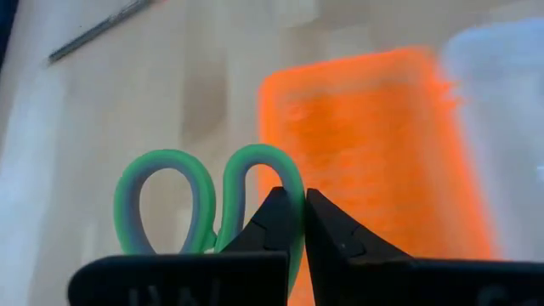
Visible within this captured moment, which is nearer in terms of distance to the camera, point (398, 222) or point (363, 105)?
point (398, 222)

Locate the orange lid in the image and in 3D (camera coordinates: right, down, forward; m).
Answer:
[365, 161], at (0.072, 0.005, 0.215)

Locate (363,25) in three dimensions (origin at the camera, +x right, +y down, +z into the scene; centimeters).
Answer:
(8.3, -12.1, 25.5)

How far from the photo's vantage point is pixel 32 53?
1.085ft

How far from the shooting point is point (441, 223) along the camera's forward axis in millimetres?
194

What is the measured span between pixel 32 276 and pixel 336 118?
0.307m

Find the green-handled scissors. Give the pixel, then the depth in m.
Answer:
(208,200), 0.107 m

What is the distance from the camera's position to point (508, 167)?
0.650 ft

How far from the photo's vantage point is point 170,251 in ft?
0.759

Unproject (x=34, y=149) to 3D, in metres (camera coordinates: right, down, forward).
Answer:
(-0.255, -0.007, 0.290)

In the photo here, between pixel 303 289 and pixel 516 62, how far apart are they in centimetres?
24.4

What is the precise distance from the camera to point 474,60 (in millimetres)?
225

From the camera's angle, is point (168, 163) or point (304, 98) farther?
point (304, 98)

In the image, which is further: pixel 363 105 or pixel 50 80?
pixel 50 80

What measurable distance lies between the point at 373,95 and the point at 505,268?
0.701 ft

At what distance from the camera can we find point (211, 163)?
24.6cm

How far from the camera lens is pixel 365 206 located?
20.6 cm

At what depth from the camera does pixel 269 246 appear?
0.203ft

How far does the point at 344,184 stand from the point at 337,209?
0.133m
